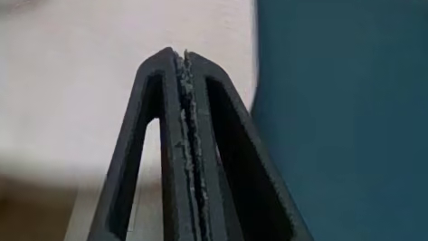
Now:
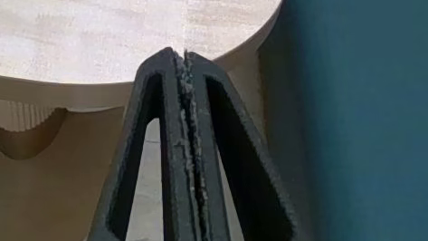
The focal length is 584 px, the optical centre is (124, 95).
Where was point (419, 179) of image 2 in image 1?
out of view
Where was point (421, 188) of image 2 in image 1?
out of view
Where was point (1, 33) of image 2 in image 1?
out of view
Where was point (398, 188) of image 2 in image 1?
out of view
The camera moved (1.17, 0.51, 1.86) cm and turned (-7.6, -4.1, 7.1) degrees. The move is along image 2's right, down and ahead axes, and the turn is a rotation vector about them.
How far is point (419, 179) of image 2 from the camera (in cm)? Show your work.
In image 1: out of view, so can't triangulate
Estimated depth ≈ 66.9 cm
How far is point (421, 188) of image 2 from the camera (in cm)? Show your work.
In image 1: out of view, so can't triangulate
Estimated depth ≈ 66.1 cm
